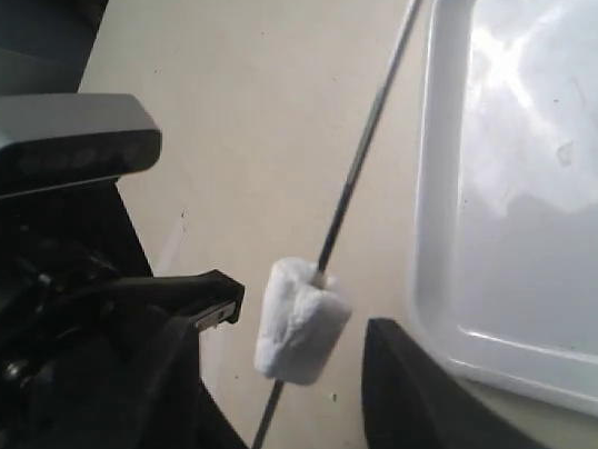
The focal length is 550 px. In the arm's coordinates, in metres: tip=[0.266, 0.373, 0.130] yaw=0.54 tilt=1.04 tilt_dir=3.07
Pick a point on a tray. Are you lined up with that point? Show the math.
Tray: at (525, 285)
Spot straight below the gripper: (590, 340)
Offset right in the image ≈ -0.025 m
Offset up in the image ≈ 0.020 m
Image right, in the arm's axes = (cos(yaw), sin(yaw)) = (cos(0.54), sin(0.54)) = (0.858, 0.514)
Image up, in the arm's axes = (-sin(yaw), cos(yaw)) = (-0.514, 0.858)
Move = offset right × image right + offset up × image up = -0.025 × (0.858, 0.514) + 0.020 × (-0.514, 0.858) = (-0.032, 0.004) m
Target = tip + move = (0.266, 0.373) + (-0.032, 0.004) = (0.234, 0.377) m
Distance to move = √((-0.032)² + 0.004²) = 0.032 m
Lined up (within 0.02 m)? 0.032 ≥ 0.02, so no
